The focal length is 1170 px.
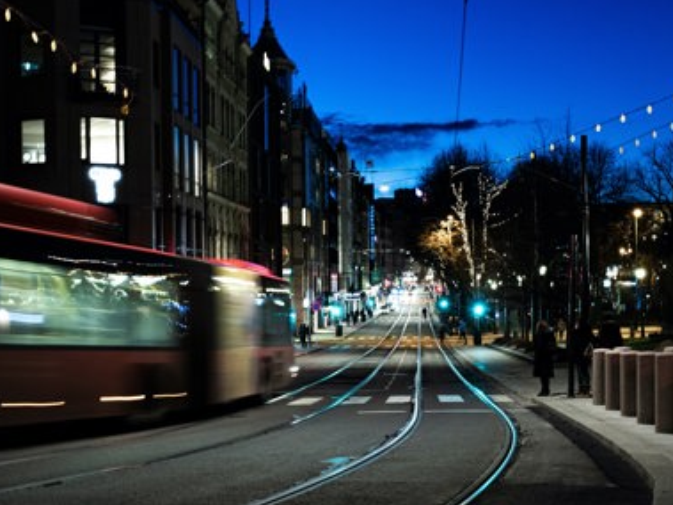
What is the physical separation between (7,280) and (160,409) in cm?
566

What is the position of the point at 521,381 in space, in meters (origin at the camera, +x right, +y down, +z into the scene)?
(5.84, 4.08, 37.19)

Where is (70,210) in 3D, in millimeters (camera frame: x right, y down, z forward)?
(-4455, -698, 19540)

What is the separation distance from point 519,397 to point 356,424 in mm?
9712

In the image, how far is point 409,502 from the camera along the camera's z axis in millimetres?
11692

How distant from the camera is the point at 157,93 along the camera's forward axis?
53.2 metres

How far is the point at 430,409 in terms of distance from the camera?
25544mm

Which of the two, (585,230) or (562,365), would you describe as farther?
(562,365)

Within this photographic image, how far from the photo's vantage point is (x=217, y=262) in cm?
2466

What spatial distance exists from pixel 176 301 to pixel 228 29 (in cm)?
5201

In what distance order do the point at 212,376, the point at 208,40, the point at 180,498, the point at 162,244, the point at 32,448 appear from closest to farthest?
1. the point at 180,498
2. the point at 32,448
3. the point at 212,376
4. the point at 162,244
5. the point at 208,40

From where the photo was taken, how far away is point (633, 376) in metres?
21.8

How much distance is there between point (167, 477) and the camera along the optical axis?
1339 cm

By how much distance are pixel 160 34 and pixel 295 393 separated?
26262 mm

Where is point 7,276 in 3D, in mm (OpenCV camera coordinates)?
(-4650, 339, 16505)

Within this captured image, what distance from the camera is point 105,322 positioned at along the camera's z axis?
1912cm

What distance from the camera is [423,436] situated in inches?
753

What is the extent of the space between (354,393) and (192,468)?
17659 mm

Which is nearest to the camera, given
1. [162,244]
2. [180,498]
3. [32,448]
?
[180,498]

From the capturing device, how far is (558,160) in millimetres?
78390

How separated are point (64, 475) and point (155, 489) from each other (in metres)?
1.74

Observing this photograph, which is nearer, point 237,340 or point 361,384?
point 237,340

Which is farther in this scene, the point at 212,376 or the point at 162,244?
the point at 162,244
